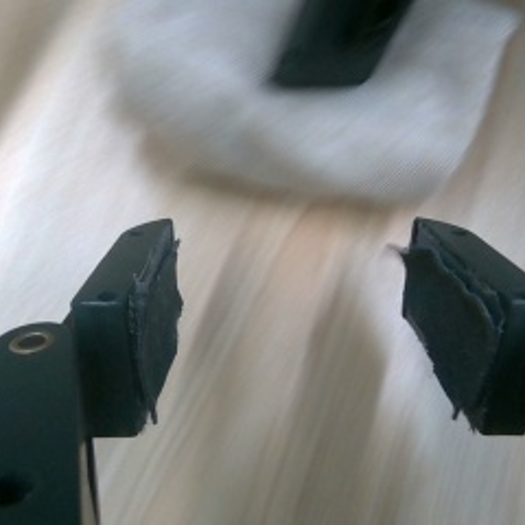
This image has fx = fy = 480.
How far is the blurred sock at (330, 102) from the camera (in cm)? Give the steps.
Actual size ≈ 10.7 cm
Edge pixels: (123, 102), (486, 102)
Size in the image = 486 − 123 = 363 px
Depth = focal length × actual size ÷ size in the image = 480 × 10.7 ÷ 363 = 14.1 cm
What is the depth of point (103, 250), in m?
0.124
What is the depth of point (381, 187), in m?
0.132
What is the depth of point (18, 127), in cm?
13.4
